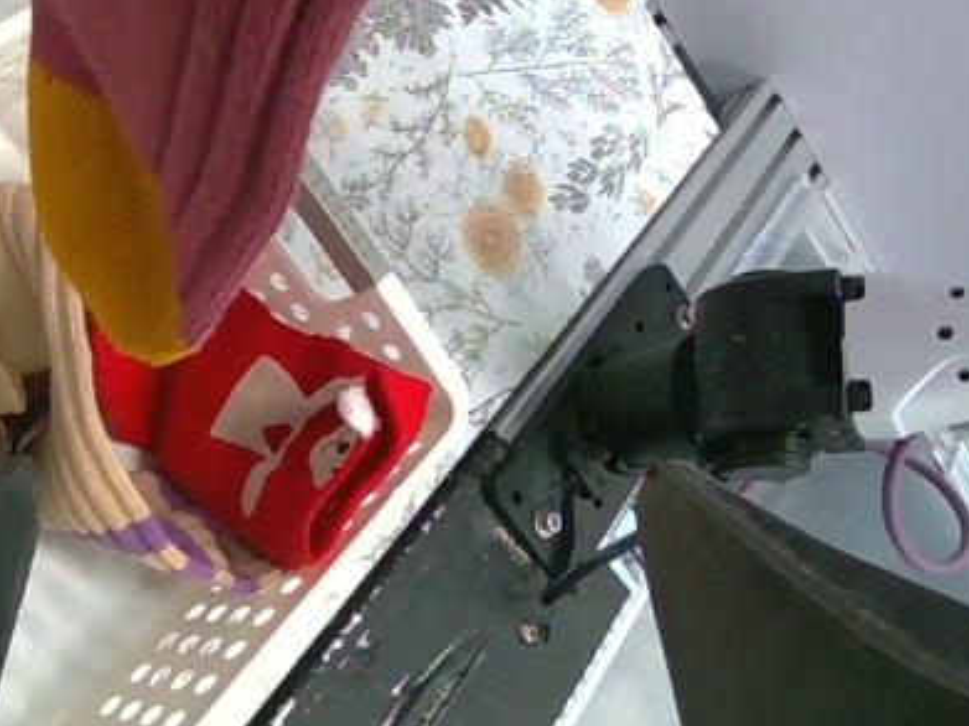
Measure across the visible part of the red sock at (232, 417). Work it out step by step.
Physical size ≈ 7.2 cm
Endpoints: (182, 487), (295, 331)
Apparent size = √((295 − 182)² + (487 − 331)²) = 193 px
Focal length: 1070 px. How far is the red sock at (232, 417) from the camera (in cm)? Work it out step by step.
Depth = focal length × physical size / apparent size = 1070 × 7.2 / 193 = 39.9 cm
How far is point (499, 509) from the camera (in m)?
0.514
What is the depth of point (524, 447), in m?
0.528
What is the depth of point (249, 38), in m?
0.140
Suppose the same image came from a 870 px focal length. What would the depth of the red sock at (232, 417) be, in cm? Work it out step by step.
Depth = focal length × physical size / apparent size = 870 × 7.2 / 193 = 32.5 cm
